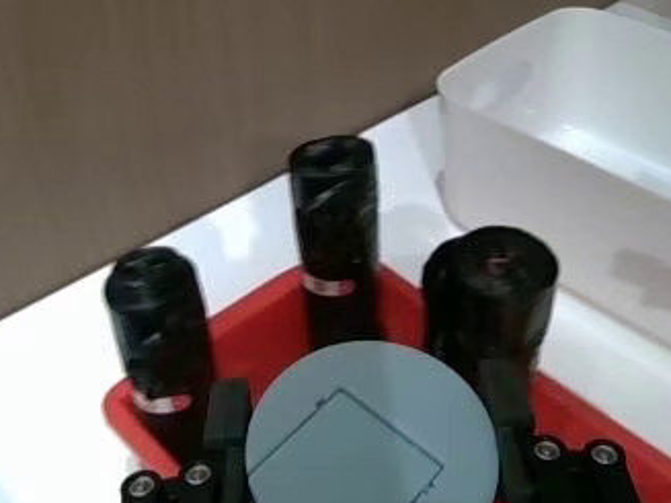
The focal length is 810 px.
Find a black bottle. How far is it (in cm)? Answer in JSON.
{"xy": [333, 169], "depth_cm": 41.0}
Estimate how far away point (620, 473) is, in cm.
15.4
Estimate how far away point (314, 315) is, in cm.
46.2
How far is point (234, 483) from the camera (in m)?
0.16
